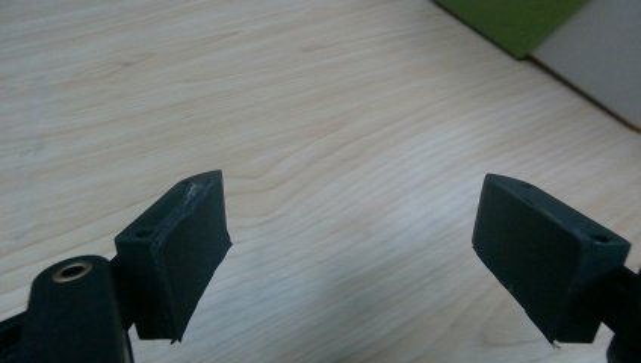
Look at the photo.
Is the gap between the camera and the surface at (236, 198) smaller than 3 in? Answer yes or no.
No

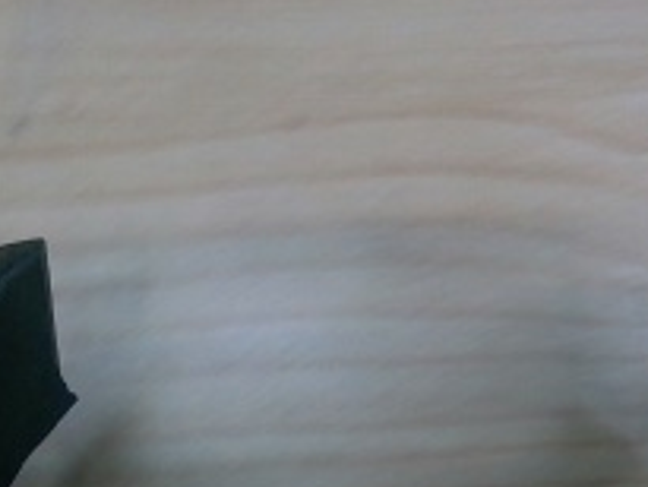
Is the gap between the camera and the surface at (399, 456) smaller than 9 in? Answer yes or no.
Yes

